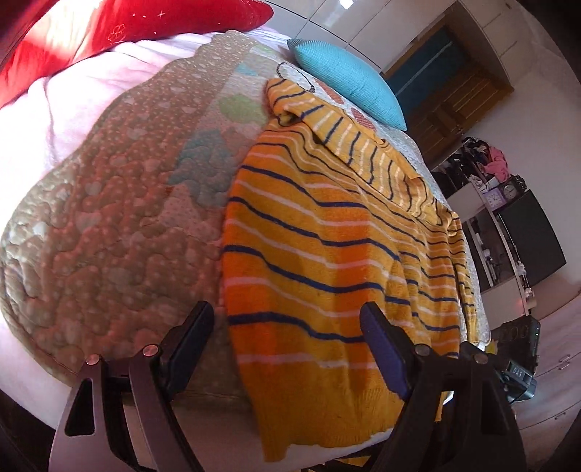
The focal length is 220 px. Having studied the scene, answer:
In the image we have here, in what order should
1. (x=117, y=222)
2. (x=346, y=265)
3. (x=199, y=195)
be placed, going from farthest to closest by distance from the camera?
(x=346, y=265), (x=199, y=195), (x=117, y=222)

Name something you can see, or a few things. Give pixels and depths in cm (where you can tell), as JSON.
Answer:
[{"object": "yellow-orange sweater", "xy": [326, 236], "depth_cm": 18.7}, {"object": "pink sheet", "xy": [73, 105]}, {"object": "quilted bedspread", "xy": [120, 203], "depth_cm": 10.9}, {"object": "teal pillow", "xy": [348, 80], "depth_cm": 48.2}, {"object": "red pillow", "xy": [108, 32]}]

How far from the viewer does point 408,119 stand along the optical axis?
2586mm

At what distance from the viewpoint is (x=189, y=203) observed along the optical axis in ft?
0.461

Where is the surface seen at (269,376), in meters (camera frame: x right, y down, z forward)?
(-0.009, 0.065, 0.095)

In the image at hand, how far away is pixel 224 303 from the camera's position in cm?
11.9

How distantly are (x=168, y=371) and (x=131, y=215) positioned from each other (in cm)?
9.6

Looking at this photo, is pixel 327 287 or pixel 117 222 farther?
pixel 327 287

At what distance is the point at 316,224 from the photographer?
18.5 centimetres

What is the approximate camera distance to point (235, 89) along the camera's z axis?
259 millimetres

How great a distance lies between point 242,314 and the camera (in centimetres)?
10.8

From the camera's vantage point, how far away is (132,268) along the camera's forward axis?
3.84 inches

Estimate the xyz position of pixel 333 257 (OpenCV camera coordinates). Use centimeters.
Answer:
(3.7, 1.2, 17.8)

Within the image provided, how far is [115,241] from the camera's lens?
0.097 meters

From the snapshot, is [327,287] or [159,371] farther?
[327,287]

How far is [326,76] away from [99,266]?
2.120 feet

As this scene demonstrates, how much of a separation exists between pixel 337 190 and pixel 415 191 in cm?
21.2

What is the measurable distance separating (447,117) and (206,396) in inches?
128.07
